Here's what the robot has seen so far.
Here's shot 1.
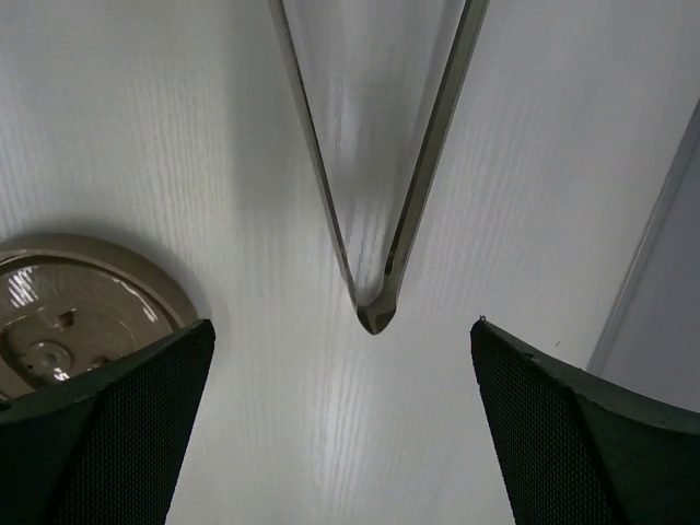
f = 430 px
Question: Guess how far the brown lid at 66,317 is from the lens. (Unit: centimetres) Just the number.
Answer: 19.8

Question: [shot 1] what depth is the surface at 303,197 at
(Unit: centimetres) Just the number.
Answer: 19.3

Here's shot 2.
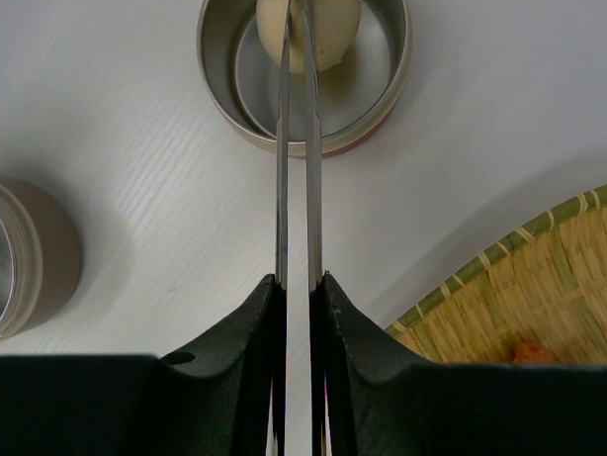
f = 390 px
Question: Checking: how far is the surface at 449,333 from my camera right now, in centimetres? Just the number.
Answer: 22.3

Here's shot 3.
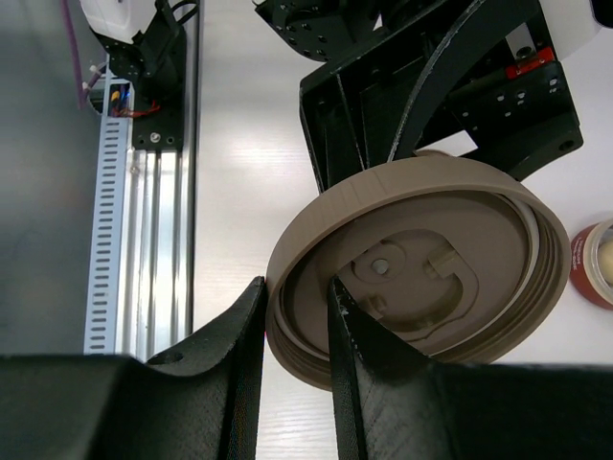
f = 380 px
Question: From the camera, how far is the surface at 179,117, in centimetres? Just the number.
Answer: 52.5

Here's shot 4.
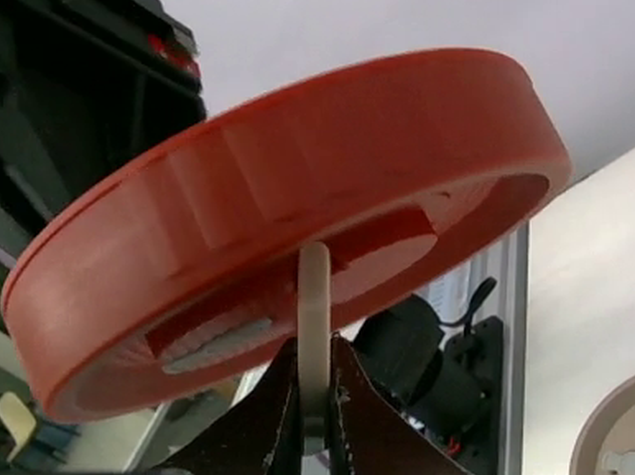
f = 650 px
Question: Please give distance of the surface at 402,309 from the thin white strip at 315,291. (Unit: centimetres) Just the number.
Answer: 39.9

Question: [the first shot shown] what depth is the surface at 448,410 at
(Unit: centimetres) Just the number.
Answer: 26.6

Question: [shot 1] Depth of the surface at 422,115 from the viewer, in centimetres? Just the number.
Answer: 18.2

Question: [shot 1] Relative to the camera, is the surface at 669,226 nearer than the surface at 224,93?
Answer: No.

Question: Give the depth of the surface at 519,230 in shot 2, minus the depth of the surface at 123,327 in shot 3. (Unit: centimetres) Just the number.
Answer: -27.3

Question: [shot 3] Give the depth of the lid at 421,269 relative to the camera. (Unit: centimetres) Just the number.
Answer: 14.9

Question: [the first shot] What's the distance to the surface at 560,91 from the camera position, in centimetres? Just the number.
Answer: 18.4

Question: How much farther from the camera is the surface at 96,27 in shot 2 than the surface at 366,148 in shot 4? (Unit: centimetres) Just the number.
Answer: 18.9

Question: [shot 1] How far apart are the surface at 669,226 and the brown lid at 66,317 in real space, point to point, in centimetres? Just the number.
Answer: 30.5

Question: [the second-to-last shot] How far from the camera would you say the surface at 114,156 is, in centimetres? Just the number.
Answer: 52.0

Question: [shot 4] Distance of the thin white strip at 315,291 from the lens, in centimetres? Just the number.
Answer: 11.3

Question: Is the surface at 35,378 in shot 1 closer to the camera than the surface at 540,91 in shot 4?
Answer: Yes.

